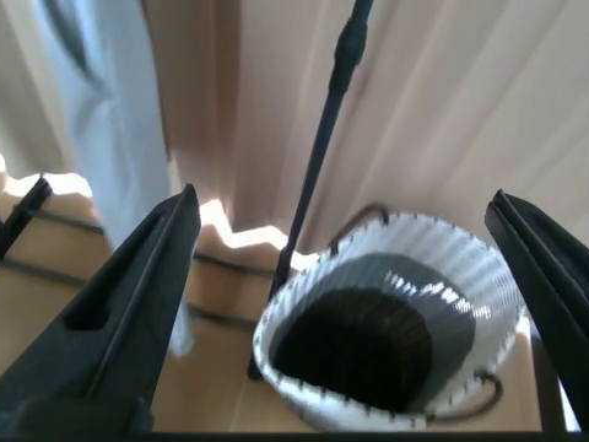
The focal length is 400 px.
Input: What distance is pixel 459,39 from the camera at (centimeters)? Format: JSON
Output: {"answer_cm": 62.4}
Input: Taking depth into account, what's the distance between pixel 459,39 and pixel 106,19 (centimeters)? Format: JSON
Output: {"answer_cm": 54.1}
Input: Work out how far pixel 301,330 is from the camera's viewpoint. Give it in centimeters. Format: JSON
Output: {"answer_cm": 100.2}
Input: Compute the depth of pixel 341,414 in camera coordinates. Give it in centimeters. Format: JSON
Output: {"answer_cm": 60.7}
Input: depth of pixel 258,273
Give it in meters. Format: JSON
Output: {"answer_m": 1.141}
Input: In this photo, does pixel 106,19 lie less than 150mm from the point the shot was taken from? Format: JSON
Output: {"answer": false}
